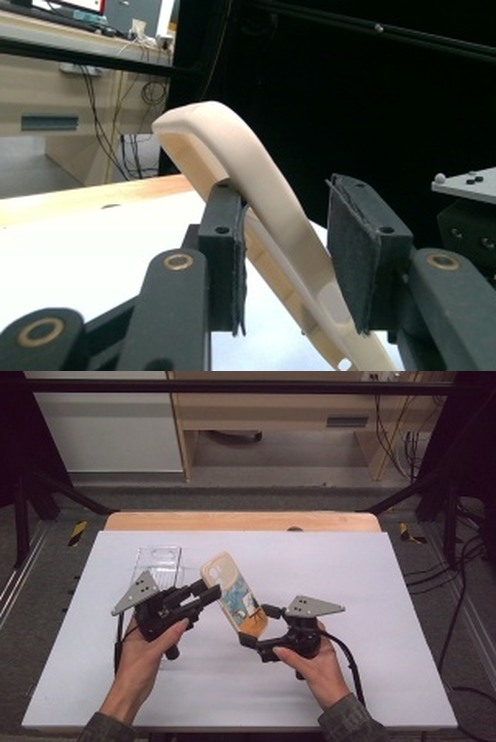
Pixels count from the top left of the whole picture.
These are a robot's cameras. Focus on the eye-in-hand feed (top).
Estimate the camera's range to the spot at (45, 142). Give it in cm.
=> 202.9 centimetres
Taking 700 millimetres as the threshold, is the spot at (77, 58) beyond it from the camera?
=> yes
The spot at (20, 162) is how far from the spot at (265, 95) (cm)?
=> 132.1 centimetres
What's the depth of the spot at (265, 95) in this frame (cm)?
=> 155.9 centimetres
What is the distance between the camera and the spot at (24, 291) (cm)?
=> 30.2 centimetres
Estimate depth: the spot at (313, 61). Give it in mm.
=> 1368 millimetres
